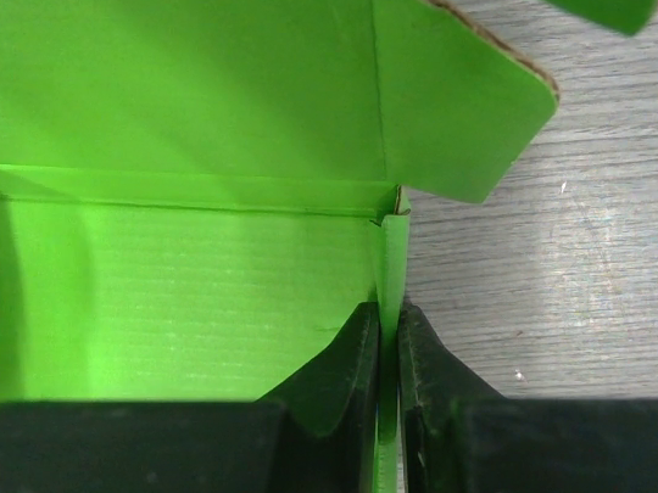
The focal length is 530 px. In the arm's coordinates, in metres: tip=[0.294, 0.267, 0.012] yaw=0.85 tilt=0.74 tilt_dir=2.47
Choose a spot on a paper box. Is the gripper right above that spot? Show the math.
Paper box: at (172, 116)
Spot straight below the gripper: (387, 314)
Gap right in the image ~ -0.041 m
Gap up in the image ~ 0.052 m
Image right, in the arm's axes = (cos(yaw), sin(yaw)) = (cos(0.85), sin(0.85)) = (0.660, 0.751)
Image up, in the arm's axes = (-sin(yaw), cos(yaw)) = (-0.751, 0.660)
Move = gap right * image right + gap up * image up = -0.041 * (0.660, 0.751) + 0.052 * (-0.751, 0.660) = (-0.066, 0.004) m
Target = tip + move = (0.294, 0.267) + (-0.066, 0.004) = (0.228, 0.271) m
Distance to move = sqrt((-0.066)**2 + 0.004**2) = 0.066 m
Lined up (within 0.02 m)? 0.066 >= 0.02, so no
